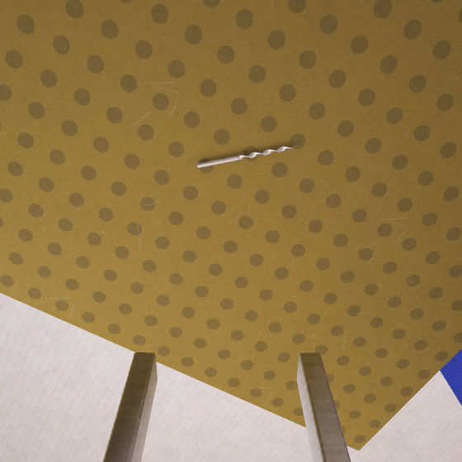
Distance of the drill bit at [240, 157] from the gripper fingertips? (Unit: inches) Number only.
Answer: 7.8
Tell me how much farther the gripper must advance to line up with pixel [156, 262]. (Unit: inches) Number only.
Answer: 7.9
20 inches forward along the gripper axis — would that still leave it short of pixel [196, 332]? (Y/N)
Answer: N
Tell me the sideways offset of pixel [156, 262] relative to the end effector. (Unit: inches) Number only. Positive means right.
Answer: -2.2
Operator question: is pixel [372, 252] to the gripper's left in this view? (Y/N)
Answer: N
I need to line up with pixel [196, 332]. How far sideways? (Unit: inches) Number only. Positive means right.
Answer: -1.1
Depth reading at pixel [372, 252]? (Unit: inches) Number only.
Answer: 12.7
